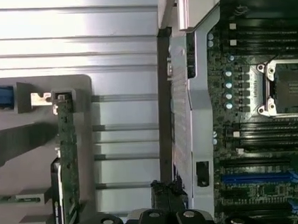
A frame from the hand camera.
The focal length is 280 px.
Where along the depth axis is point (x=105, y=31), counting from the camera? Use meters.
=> about 0.373m
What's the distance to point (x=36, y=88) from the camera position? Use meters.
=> about 0.369m
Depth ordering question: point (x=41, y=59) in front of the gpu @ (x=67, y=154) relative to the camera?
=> no
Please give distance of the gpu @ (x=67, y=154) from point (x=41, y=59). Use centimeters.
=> about 14.3cm
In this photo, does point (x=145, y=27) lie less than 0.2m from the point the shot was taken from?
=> no
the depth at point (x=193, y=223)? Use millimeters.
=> about 103mm
